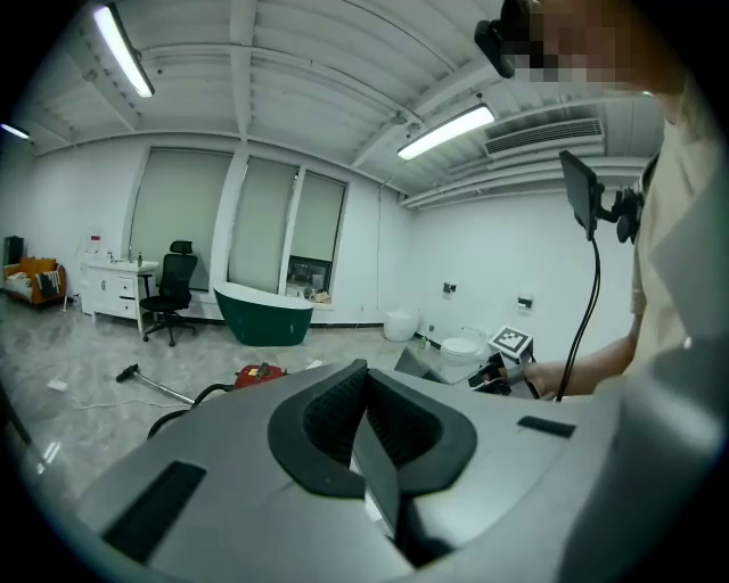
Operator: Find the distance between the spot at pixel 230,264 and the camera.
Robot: 2.22 m.
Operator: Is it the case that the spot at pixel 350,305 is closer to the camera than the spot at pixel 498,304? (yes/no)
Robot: No.
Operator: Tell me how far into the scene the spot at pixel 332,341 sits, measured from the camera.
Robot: 2.46 m.
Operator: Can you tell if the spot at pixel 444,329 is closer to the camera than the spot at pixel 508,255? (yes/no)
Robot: No.
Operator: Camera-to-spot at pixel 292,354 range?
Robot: 1.88 m.
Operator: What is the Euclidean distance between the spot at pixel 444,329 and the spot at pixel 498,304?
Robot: 0.94 m.
